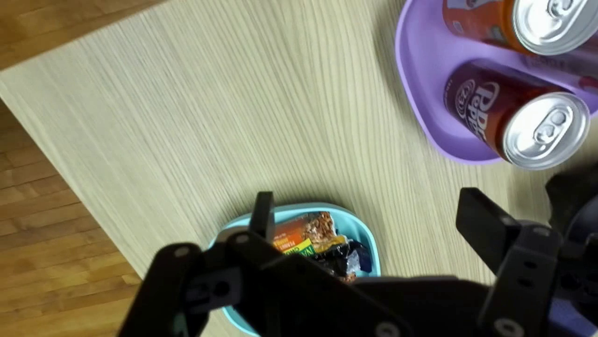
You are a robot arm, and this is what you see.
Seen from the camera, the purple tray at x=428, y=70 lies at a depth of 12.1 in.
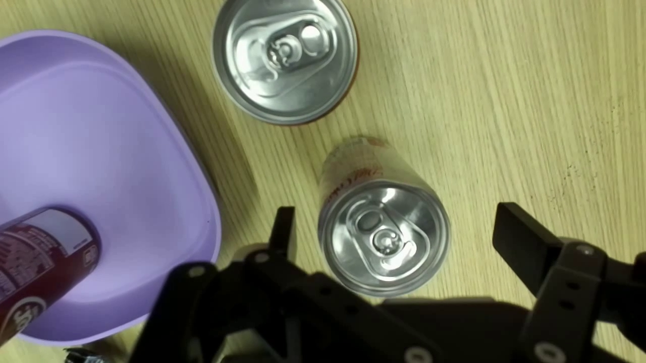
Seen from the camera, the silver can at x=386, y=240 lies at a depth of 6.1 in.
